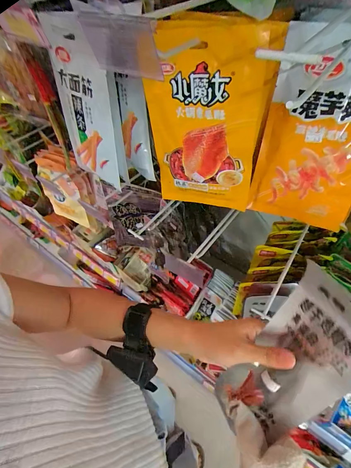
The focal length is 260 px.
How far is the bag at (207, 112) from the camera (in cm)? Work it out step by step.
Edges: (223, 15), (182, 201)
Physical size ~ 28.4 cm
Size in the image = sqrt((223 - 182)**2 + (201 - 15)**2) = 190 px
Distance from the camera = focal length * physical size / size in the image = 260 * 28.4 / 190 = 38.9 cm
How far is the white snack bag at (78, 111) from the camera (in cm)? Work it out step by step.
Edges: (66, 12), (113, 186)
Physical size ~ 28.2 cm
Size in the image = sqrt((113 - 66)**2 + (186 - 12)**2) = 180 px
Distance from the camera = focal length * physical size / size in the image = 260 * 28.2 / 180 = 40.7 cm
